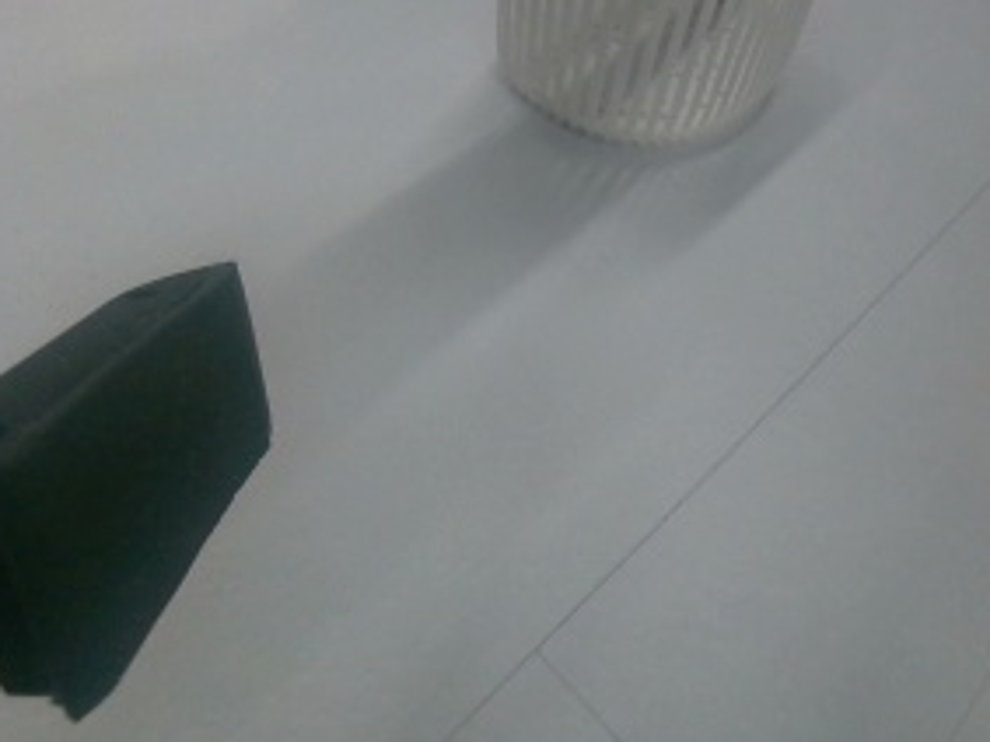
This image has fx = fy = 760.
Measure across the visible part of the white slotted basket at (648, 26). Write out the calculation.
True size: about 10.7 cm
Opposite edges: (498, 42), (795, 42)
Size in the image = 795 - 498 = 297 px
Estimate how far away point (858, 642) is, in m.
0.207
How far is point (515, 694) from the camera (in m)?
0.187
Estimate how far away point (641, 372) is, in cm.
23.8
